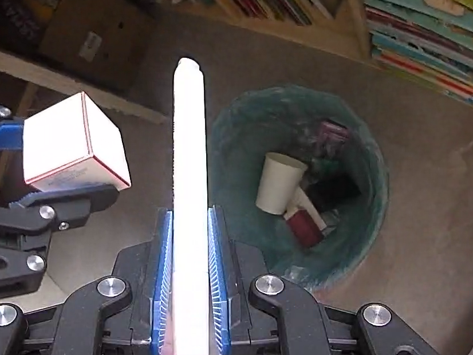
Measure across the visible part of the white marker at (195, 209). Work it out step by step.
Physical span ≈ 1.2 cm
Opposite edges: (173, 209), (208, 209)
Span in pixels = 208 - 173 = 35 px
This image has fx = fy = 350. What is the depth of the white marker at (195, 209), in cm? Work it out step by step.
Depth = focal length * physical span / span in pixels = 350 * 1.2 / 35 = 12.0 cm
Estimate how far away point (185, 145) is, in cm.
13.8
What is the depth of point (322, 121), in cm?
42.6
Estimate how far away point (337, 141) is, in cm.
43.4
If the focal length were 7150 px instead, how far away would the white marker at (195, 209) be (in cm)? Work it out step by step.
Depth = focal length * physical span / span in pixels = 7150 * 1.2 / 35 = 245.1 cm
